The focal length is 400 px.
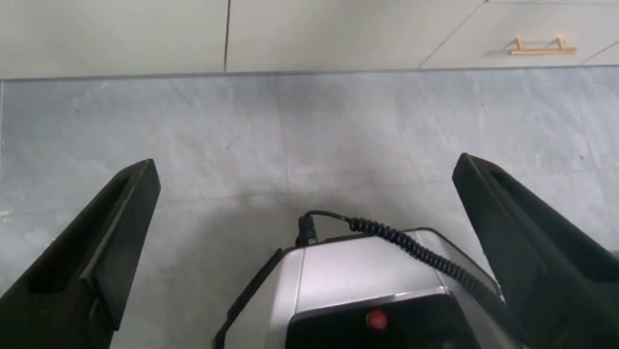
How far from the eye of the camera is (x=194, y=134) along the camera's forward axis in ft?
2.614

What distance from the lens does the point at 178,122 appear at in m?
0.794

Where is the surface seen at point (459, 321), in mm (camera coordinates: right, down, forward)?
(222, 218, 598)

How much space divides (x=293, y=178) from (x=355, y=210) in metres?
0.149

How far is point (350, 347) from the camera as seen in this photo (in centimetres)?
55.7

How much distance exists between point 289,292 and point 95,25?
46.1 centimetres

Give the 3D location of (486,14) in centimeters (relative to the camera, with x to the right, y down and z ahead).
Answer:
(29.0, -26.4, 68.6)

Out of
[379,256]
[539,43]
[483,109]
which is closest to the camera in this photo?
[379,256]

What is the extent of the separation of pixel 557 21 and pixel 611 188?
0.515 meters

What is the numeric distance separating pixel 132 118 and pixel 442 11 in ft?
1.952

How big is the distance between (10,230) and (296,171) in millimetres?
542

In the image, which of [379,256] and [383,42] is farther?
[383,42]

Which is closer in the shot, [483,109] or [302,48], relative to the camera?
[302,48]

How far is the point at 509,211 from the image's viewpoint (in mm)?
144

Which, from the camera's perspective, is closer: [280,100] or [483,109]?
[280,100]

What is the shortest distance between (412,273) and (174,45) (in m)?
0.511

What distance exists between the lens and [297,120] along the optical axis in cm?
86.1

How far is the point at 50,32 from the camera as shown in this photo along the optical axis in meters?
0.538

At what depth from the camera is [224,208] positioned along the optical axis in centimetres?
77.7

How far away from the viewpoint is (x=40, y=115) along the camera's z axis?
726mm

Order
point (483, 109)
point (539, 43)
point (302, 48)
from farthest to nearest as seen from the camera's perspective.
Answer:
point (483, 109)
point (539, 43)
point (302, 48)

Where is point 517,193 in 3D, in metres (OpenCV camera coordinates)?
(0.075, 0.007, 0.149)

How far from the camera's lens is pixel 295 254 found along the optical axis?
1.845ft
